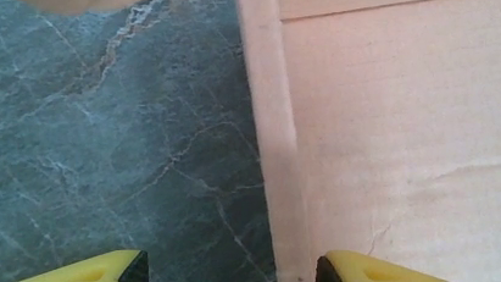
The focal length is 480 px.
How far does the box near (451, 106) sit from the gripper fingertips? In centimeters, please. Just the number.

7.2

